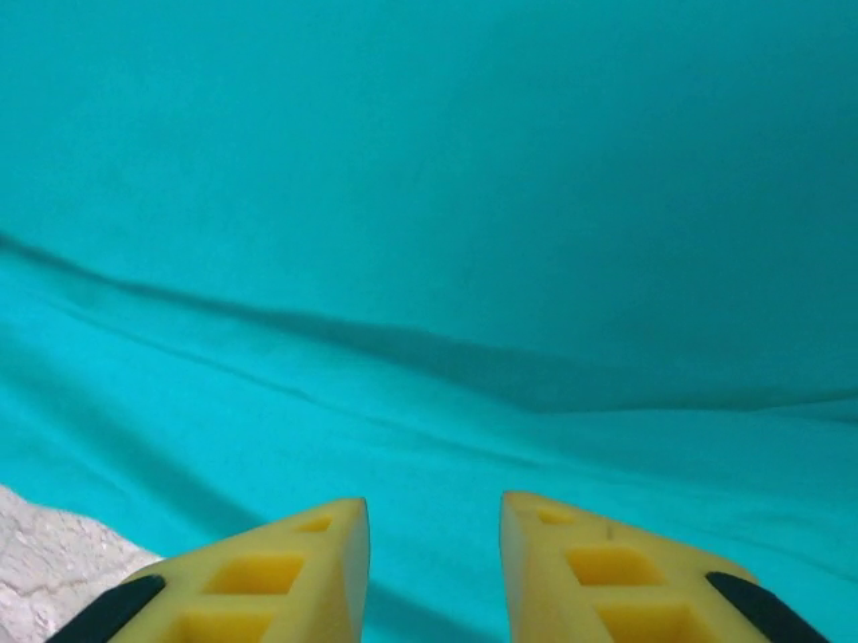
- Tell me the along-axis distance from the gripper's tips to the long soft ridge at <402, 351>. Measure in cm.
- About 6.9 centimeters
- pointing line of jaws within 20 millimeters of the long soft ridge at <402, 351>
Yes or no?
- Yes
